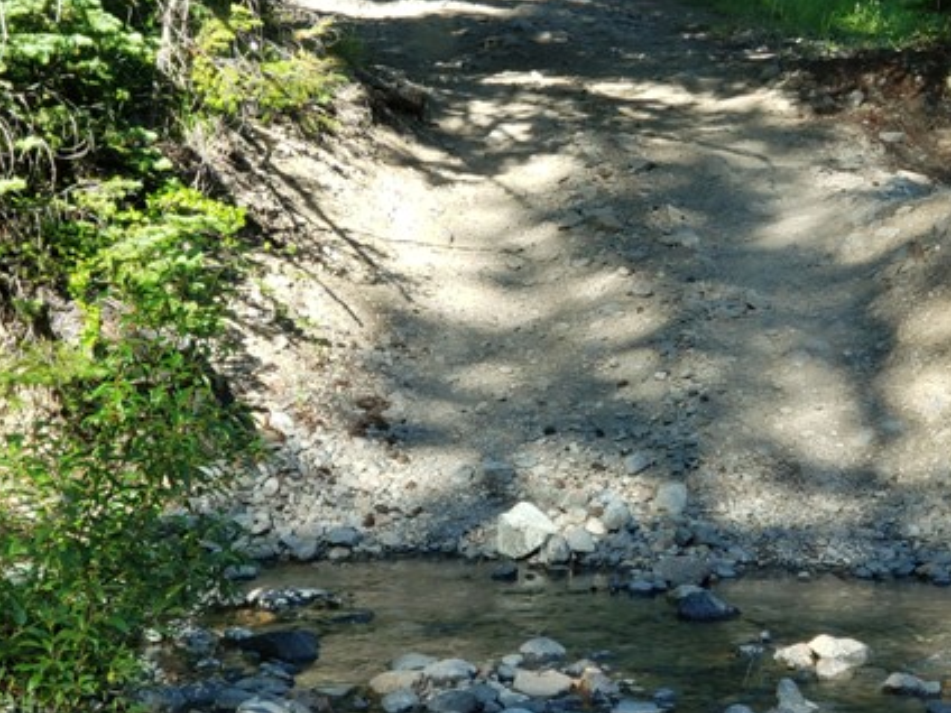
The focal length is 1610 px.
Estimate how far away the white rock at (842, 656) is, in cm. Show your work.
Edges: (811, 652), (870, 652)
Real size ~ 27.0 cm
Size in the image = 870 - 811 = 59 px
Depth = focal length * real size / size in the image = 1610 * 27.0 / 59 = 736.8 cm
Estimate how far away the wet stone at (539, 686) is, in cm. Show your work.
Edges: (512, 685), (574, 683)
Real size ~ 27.0 cm
Size in the image = sqrt((574 - 512)**2 + (685 - 683)**2) = 62 px
Depth = focal length * real size / size in the image = 1610 * 27.0 / 62 = 701.1 cm
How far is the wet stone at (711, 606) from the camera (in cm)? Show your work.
Edges: (675, 612), (740, 612)
Real size ~ 32.8 cm
Size in the image = 740 - 675 = 65 px
Depth = focal length * real size / size in the image = 1610 * 32.8 / 65 = 812.4 cm
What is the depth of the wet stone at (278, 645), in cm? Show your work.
Edges: (236, 643), (319, 652)
Real size ~ 38.8 cm
Size in the image = sqrt((319 - 236)**2 + (652 - 643)**2) = 83 px
Depth = focal length * real size / size in the image = 1610 * 38.8 / 83 = 752.6 cm
